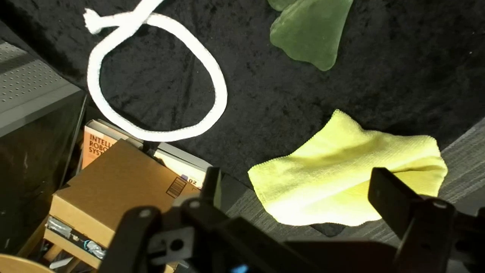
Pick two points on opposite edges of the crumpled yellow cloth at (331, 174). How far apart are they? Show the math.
True span ≈ 17.4 cm
Endpoints: (261, 203), (429, 135)
Span in the image = √((429 − 261)² + (203 − 135)²) = 181 px
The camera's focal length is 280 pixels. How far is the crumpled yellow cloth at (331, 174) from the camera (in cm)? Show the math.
Distance = focal length × true span ÷ span in the image = 280 × 17.4 ÷ 181 = 26.9 cm
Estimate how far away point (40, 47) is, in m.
0.35
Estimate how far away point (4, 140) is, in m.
0.97
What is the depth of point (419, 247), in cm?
8.3
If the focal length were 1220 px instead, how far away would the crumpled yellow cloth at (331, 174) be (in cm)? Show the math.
Distance = focal length × true span ÷ span in the image = 1220 × 17.4 ÷ 181 = 117.3 cm
